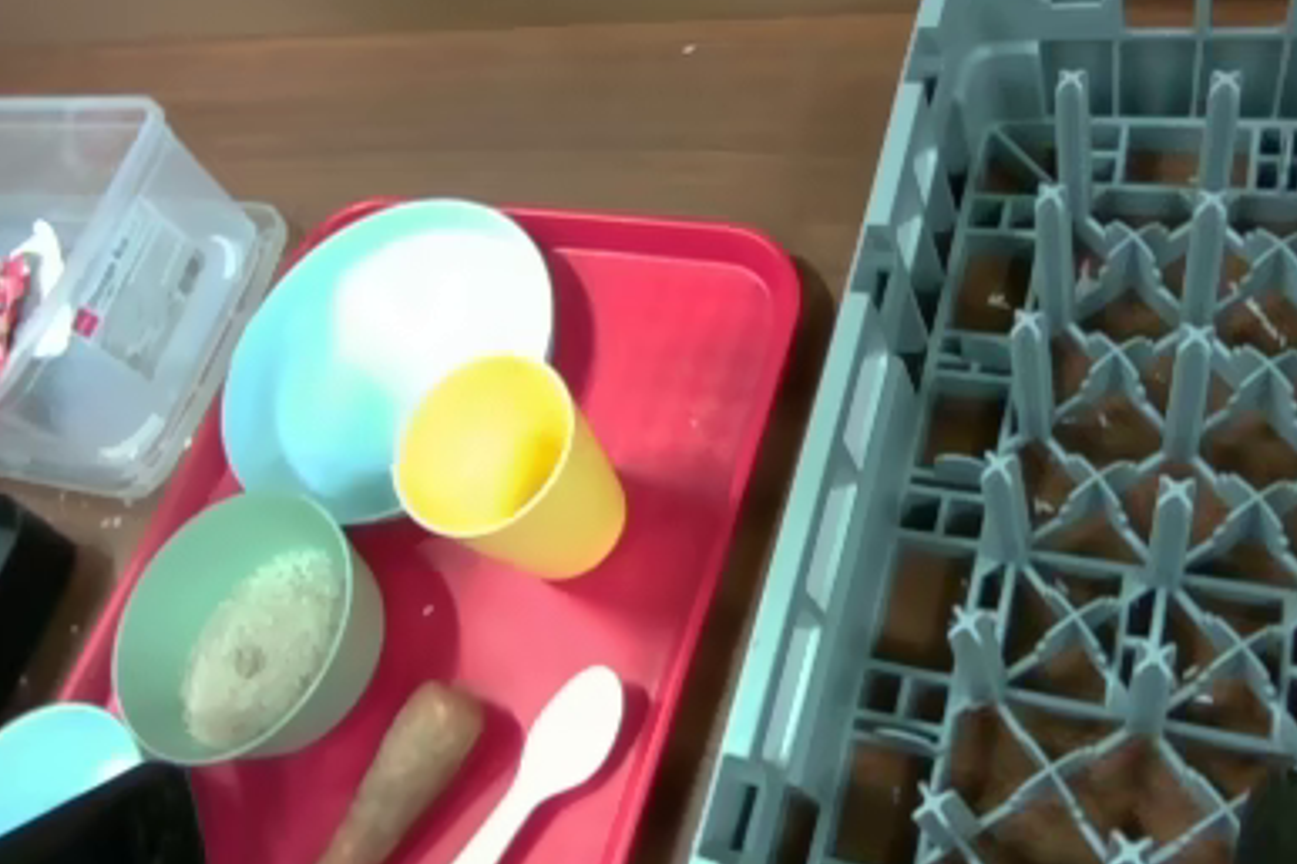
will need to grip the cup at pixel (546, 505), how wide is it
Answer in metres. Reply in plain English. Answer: A grasp on the cup at pixel (546, 505) requires a jaw opening of about 0.074 m.
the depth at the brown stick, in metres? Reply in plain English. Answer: The range from the camera to the brown stick is 0.424 m.
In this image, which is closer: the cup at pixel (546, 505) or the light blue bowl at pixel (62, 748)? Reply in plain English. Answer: Checking the cup at pixel (546, 505) against the light blue bowl at pixel (62, 748), the one with less depth is the cup.
